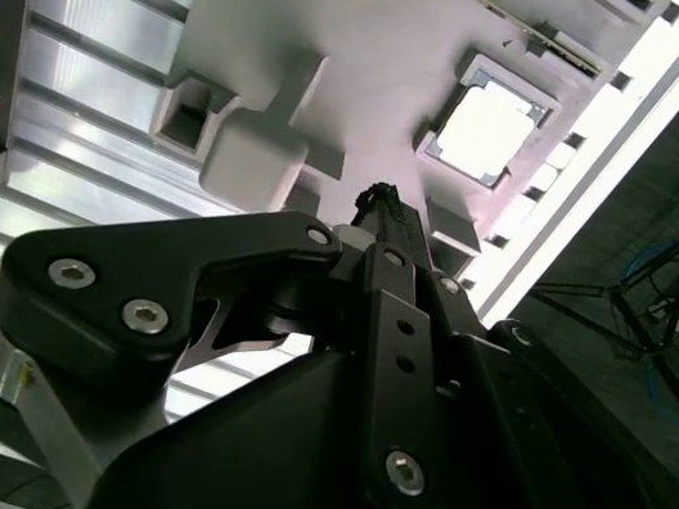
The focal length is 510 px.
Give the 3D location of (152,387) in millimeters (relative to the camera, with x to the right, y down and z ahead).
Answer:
(-28, 20, 76)

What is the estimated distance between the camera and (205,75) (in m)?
0.290

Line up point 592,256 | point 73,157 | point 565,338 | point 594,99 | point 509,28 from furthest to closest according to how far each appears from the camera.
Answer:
point 565,338 → point 592,256 → point 73,157 → point 594,99 → point 509,28

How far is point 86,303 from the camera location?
0.073 meters

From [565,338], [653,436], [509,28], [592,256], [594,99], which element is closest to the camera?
[509,28]

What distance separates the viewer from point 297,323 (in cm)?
11.7

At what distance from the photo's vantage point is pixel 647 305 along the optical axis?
1.286 meters

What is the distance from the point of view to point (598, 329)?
3.508 feet

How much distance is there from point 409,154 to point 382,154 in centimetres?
1.6

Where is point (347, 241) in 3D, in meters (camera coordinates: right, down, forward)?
(0.002, -0.004, 0.136)

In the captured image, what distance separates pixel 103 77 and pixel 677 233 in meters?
1.359

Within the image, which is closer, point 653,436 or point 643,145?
point 643,145

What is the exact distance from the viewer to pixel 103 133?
0.319m

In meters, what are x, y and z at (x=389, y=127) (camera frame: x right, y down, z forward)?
(0.029, -0.074, 0.299)

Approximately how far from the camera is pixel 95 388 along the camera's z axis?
0.240 feet

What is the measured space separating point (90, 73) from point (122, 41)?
2.9 centimetres

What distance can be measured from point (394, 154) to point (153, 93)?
0.485 ft

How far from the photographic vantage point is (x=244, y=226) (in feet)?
0.354

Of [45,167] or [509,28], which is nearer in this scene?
[509,28]

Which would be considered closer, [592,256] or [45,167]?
[45,167]

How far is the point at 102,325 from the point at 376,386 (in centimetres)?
4.0

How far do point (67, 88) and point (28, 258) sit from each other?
277 millimetres

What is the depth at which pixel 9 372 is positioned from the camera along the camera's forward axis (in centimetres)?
7.9
